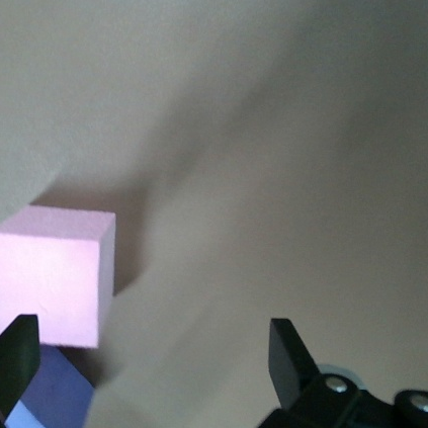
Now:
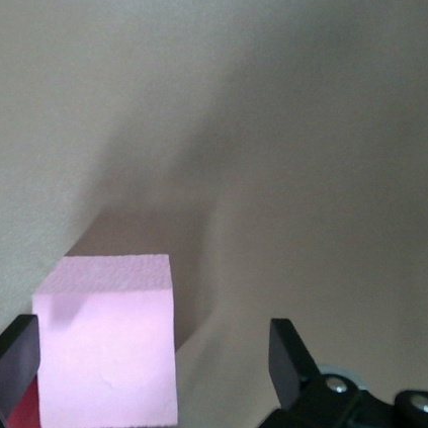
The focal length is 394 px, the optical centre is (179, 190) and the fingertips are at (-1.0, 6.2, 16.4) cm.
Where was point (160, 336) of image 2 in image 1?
[87, 277]
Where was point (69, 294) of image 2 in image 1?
[18, 235]
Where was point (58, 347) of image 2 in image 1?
[6, 274]
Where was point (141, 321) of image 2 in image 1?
[73, 263]
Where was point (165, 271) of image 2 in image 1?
[103, 227]
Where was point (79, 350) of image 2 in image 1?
[22, 279]
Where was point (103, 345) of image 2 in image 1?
[42, 278]
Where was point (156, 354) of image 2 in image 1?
[83, 291]
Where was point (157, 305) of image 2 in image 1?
[86, 252]
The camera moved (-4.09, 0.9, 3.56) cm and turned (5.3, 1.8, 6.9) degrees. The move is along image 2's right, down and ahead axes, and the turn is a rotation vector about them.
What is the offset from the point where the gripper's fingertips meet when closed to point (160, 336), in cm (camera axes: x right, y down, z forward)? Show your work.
Match in image 1: (87, 277)
Lens distortion: small
With the camera's turn undone = (87, 277) rotated by (-5.3, -1.8, -6.9) degrees = (85, 329)
Parallax in x = 85 - 160 = -75 px
Pixels from centre = 85 - 179 = -94 px
Depth = (focal length * move right - pixels from centre * move ahead) / parallax = (394 * (-4.09) - (-94) * 3.56) / (-75) = (-1611.46 - (-334.64)) / (-75) = -1276.82 / (-75) = 17.0 cm
Right of the camera = (x - centre x) * depth / focal length = (160 - 179) * 17.0 / 394 = -0.8 cm
Down from the camera = (y - centre y) * depth / focal length = (336 - 190) * 17.0 / 394 = 6.3 cm
Offset = (right, down, depth) - fingertips = (-0.8, 6.3, 17.0) - (-1.0, 6.2, 16.4) = (0.2, 0.1, 0.6) cm
If I closed now, would that point be between the fingertips? maybe
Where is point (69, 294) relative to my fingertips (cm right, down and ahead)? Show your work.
Match in image 1: (18, 235)
Lens distortion: small
With the camera's turn undone = (18, 235) rotated by (-5.3, -1.8, -6.9) degrees = (9, 294)
Parallax in x = 9 - 69 = -60 px
Pixels from centre = 9 - 179 = -170 px
Depth = (focal length * move right - pixels from centre * move ahead) / parallax = (394 * (-4.09) - (-170) * 3.56) / (-60) = (-1611.46 - (-605.2)) / (-60) = -1006.26 / (-60) = 16.8 cm
Right of the camera = (x - centre x) * depth / focal length = (69 - 179) * 16.8 / 394 = -4.7 cm
Down from the camera = (y - centre y) * depth / focal length = (294 - 190) * 16.8 / 394 = 4.4 cm
Offset = (right, down, depth) - fingertips = (-4.7, 4.4, 16.8) - (-1.0, 6.2, 16.4) = (-3.7, -1.8, 0.4) cm
If I closed now, would that point be between the fingertips? no
